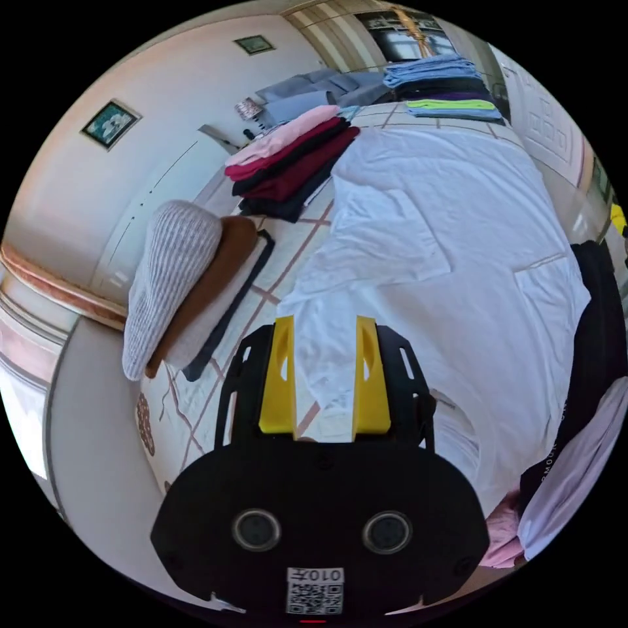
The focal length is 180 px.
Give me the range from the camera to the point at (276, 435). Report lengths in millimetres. 61
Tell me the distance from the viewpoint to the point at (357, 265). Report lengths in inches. 10.5
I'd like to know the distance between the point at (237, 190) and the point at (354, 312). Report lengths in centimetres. 45.8
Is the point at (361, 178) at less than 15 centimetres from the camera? no
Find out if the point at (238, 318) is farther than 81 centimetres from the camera no
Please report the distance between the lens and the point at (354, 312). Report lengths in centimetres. 24.7
